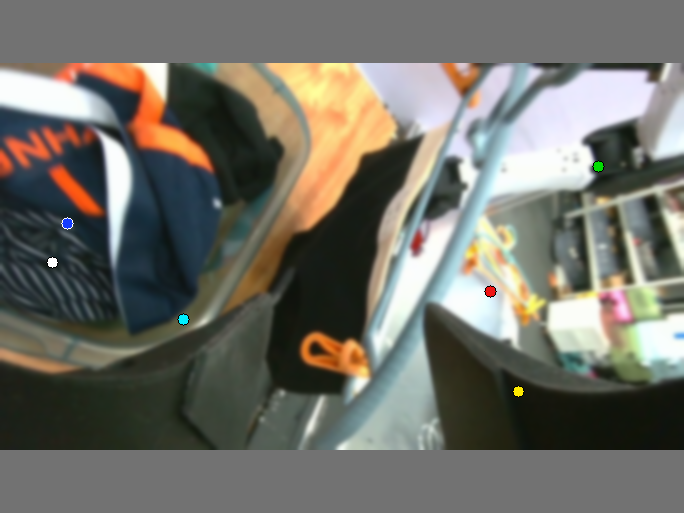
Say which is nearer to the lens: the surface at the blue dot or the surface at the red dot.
The surface at the blue dot.
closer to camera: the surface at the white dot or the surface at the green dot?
The surface at the white dot.
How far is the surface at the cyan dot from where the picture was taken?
28.2 cm.
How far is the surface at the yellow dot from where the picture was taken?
6.5 cm.
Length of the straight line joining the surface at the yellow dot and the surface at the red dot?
89.5 cm.
